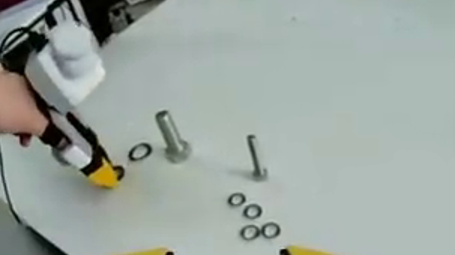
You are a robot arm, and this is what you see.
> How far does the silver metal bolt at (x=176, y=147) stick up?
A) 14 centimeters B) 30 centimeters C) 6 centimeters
C)
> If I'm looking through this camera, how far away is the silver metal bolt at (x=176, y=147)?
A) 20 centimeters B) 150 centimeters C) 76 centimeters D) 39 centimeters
D)
